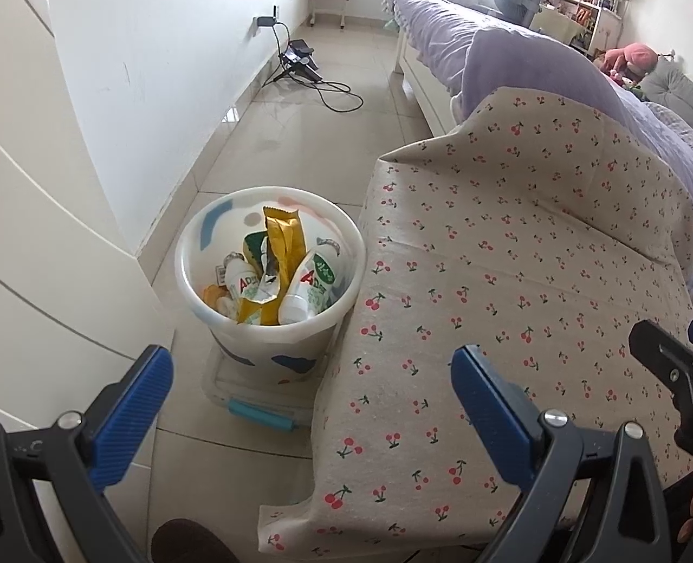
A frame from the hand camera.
How far away from the viewer does the point at column 52, row 106 sit?
It's about 0.18 m away.
how much deeper in the frame is the point at column 292, row 126 than the point at column 536, row 202
Close to 0.64 m.
Does the point at column 536, row 27 fall at a range of less than 4 m from the camera? (Y/N)
Y
how far is it the point at column 276, row 49 to the point at column 394, row 345
roughly 1.67 m
Straight-line distance, the point at column 292, row 126 to the point at column 536, row 27?
Approximately 2.10 m.
Report the depth value at the point at column 191, row 46.
0.58 m, roughly.
Which one's nearer, the point at column 394, row 345 or the point at column 276, row 49?
The point at column 394, row 345 is closer.
